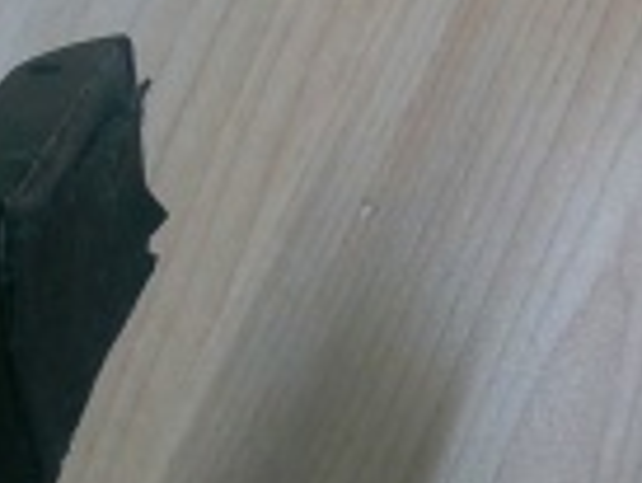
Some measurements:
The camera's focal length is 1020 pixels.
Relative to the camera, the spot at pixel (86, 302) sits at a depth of 8.6 centimeters.
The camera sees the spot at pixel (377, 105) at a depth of 15.5 centimeters.
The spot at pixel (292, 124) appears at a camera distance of 15.2 centimeters.
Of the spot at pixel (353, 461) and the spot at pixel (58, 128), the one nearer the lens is the spot at pixel (58, 128).
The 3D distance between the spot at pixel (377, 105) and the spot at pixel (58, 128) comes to 8.0 centimeters.
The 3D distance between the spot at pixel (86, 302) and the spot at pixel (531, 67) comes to 9.8 centimeters.
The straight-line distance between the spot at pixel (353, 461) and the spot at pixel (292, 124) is 4.9 centimeters.
